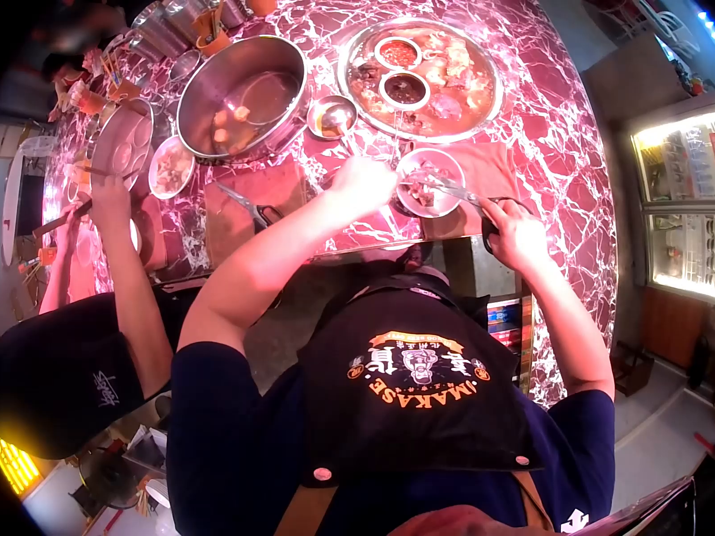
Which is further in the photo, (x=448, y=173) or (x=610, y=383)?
(x=448, y=173)

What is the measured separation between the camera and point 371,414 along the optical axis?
231mm

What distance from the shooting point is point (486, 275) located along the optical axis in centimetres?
138.7

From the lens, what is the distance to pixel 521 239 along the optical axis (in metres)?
0.363

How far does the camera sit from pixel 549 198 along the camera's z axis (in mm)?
586

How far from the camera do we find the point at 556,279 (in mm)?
339

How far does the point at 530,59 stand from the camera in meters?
0.543

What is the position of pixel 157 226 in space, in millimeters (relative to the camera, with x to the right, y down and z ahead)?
(-598, -126, 651)

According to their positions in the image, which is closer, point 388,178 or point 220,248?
point 388,178

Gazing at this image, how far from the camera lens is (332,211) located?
35.7 centimetres

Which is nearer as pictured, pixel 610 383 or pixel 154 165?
pixel 610 383

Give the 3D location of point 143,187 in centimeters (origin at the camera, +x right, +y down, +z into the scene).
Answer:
(-64.3, -24.1, 60.7)

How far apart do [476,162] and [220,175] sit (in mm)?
650

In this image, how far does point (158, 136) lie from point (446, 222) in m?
0.830

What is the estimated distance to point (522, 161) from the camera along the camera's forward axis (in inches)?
22.96

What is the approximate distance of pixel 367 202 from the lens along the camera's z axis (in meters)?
0.362

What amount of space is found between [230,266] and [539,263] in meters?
0.440

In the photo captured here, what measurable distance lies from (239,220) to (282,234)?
1.188 feet

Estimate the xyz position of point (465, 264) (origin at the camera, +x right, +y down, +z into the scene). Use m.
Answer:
(0.583, -0.018, 1.400)

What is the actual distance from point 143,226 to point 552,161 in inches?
47.76

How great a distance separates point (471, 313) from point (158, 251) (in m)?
0.899
